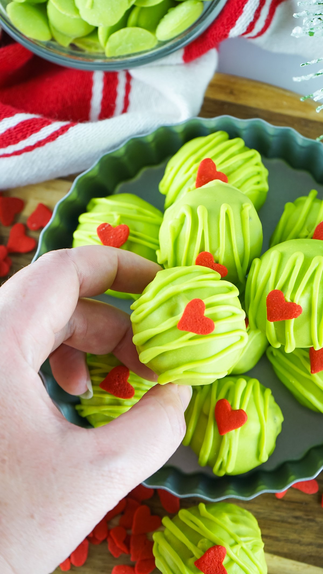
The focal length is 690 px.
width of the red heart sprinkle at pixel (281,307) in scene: 0.4 inches
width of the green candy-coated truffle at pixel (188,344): 1.4 inches
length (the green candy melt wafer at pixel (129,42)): 0.8 inches
